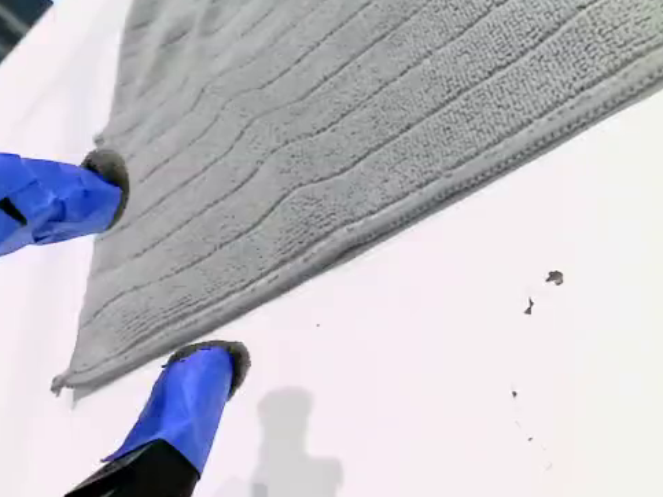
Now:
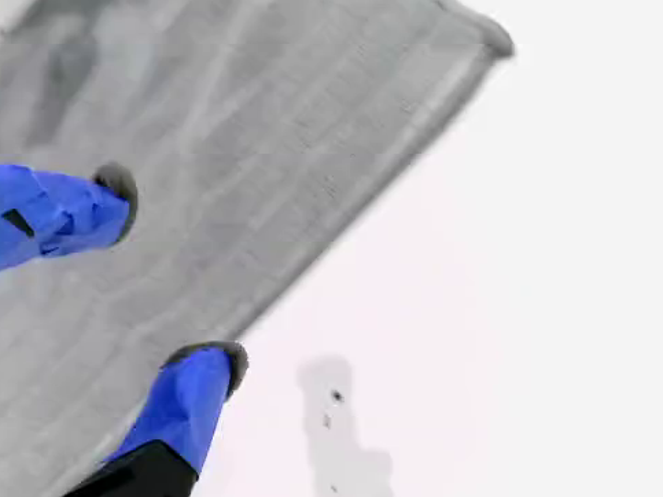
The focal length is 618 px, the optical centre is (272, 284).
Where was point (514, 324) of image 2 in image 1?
out of view
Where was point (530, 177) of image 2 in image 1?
out of view
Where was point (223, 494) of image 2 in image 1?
[335, 365]
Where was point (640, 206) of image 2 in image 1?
out of view
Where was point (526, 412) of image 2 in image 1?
out of view
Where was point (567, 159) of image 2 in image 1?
out of view
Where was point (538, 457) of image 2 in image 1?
out of view
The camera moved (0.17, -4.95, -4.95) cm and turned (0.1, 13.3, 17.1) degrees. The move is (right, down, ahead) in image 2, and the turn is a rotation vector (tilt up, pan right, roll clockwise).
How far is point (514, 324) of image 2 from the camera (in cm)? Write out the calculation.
Same point in image 1: out of view, so can't triangulate
Depth by eye: about 17.4 cm
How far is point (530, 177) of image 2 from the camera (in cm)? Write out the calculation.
Same point in image 1: out of view, so can't triangulate
Depth by eye: about 18.5 cm
